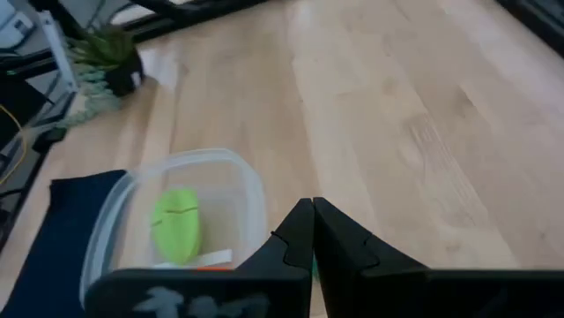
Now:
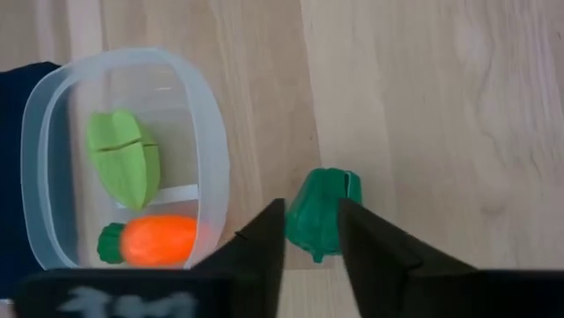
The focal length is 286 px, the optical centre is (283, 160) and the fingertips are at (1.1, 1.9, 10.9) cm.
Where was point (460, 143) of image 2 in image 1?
[419, 207]
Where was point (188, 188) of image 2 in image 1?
[222, 253]
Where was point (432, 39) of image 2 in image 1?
[390, 153]
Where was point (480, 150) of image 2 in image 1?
[433, 210]
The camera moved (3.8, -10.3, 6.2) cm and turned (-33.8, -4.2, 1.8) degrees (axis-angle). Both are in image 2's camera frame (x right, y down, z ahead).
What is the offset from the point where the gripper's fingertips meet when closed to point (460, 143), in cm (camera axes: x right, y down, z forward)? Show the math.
Same point in image 1: (419, 207)
Lens distortion: small
Without the rotation = (419, 207) rotated by (33.8, 4.2, -1.8) degrees = (459, 22)
Parallax in y = 22 - 143 = -121 px
Pixels from centre = 22 - 160 = -138 px
Depth = (focal length * move down - pixels from centre * move ahead) / parallax = (286 * (-10.3) - (-138) * 6.2) / (-121) = (-2945.8 - (-855.6)) / (-121) = -2090.2 / (-121) = 17.3 cm
Right of the camera = (x - centre x) * depth / focal length = (460 - 283) * 17.3 / 286 = 10.7 cm
Down from the camera = (y - centre y) * depth / focal length = (143 - 160) * 17.3 / 286 = -1.0 cm
Offset = (right, down, depth) - fingertips = (10.7, -1.0, 17.3) - (1.1, 1.9, 10.9) = (9.6, -2.9, 6.4) cm
Between the fingers? no
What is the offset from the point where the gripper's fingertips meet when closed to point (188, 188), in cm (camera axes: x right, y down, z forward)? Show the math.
Same point in image 1: (222, 253)
Lens distortion: small
Without the rotation = (222, 253) rotated by (33.8, 4.2, -1.8) degrees = (245, 81)
Parallax in y = 81 - 188 = -107 px
Pixels from centre = 81 - 160 = -79 px
Depth = (focal length * move down - pixels from centre * move ahead) / parallax = (286 * (-10.3) - (-79) * 6.2) / (-107) = (-2945.8 - (-489.8)) / (-107) = -2456 / (-107) = 23.0 cm
Right of the camera = (x - centre x) * depth / focal length = (188 - 283) * 23.0 / 286 = -7.6 cm
Down from the camera = (y - centre y) * depth / focal length = (188 - 160) * 23.0 / 286 = 2.3 cm
Offset = (right, down, depth) - fingertips = (-7.6, 2.3, 23.0) - (1.1, 1.9, 10.9) = (-8.7, 0.4, 12.1) cm
Between the fingers? no
